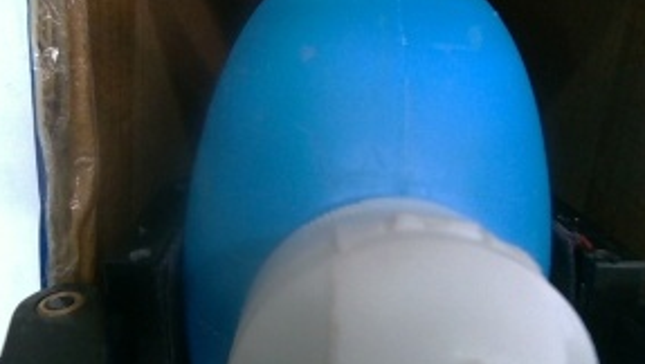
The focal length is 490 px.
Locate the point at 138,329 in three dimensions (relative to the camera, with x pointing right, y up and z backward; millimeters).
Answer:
(-28, -22, -73)

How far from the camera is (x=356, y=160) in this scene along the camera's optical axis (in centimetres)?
6.9

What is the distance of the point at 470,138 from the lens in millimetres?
71

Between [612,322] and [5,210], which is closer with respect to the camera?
[612,322]

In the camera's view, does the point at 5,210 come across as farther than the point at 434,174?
Yes

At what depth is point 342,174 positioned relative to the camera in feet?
0.225

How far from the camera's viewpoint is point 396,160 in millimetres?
69

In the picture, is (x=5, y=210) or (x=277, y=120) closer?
(x=277, y=120)

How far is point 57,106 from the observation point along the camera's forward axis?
0.062m

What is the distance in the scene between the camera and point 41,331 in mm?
62

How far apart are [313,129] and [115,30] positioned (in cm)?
3.5

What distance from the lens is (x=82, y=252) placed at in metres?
0.064

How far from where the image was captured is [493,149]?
73 mm

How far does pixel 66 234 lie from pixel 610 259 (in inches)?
3.19

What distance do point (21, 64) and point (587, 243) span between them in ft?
0.791

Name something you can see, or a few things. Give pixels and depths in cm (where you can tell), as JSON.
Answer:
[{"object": "white cap", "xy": [410, 344]}, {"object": "blue bottle", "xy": [369, 97], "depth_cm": 6.9}]

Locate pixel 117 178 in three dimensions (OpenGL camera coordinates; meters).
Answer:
(-0.030, 0.000, -0.070)
